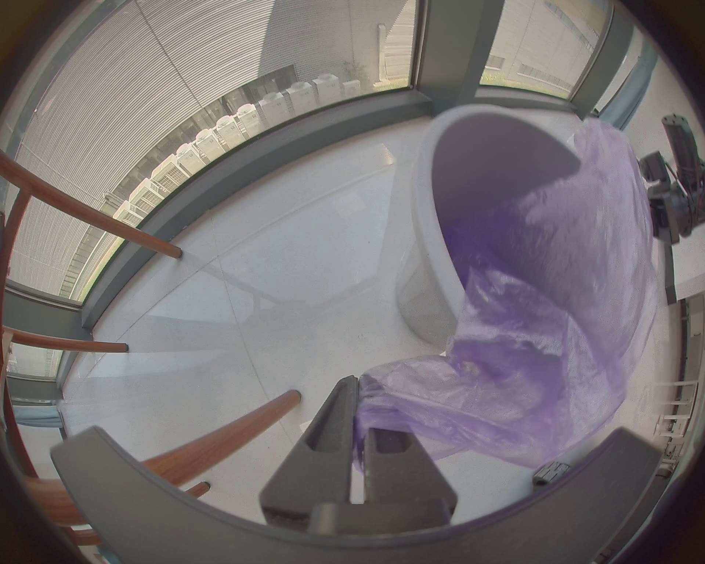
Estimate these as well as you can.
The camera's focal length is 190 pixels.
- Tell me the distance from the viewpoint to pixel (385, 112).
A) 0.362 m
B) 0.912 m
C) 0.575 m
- A
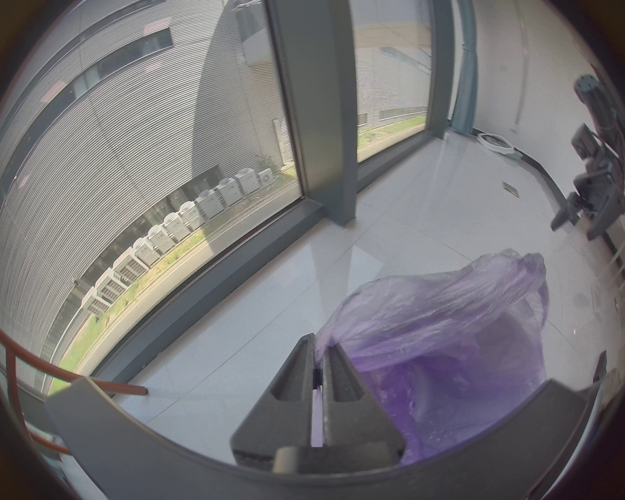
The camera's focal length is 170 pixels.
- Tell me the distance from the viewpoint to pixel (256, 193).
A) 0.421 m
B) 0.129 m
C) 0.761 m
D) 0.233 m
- A
